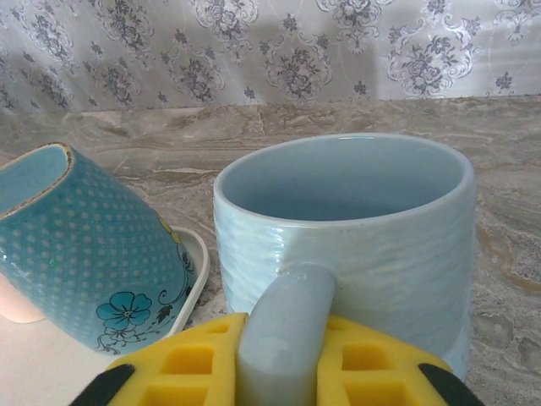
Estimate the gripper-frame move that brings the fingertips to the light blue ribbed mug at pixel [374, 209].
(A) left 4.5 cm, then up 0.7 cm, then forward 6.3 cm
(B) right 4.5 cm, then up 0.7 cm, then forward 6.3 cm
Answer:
B
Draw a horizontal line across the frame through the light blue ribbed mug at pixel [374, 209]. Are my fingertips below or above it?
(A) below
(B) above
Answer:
A
